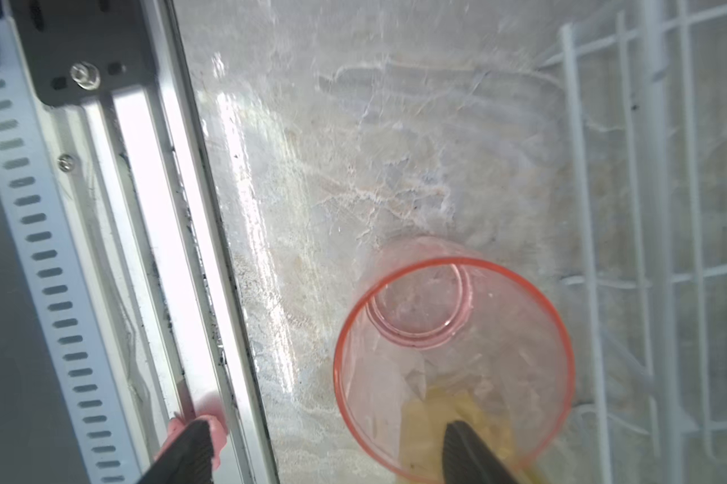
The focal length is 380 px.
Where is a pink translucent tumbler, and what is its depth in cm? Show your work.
Position in the image: (452, 342)
Endpoints: (346, 319), (561, 424)
Span in the image = √((561 - 346)² + (424 - 319)²) = 239 px
Actual span ≈ 14.2 cm
Distance = focal length × actual span / span in the image = 380 × 14.2 / 239 = 22.6 cm
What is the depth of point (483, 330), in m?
0.22
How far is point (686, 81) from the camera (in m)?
0.19
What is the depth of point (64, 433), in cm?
26.2
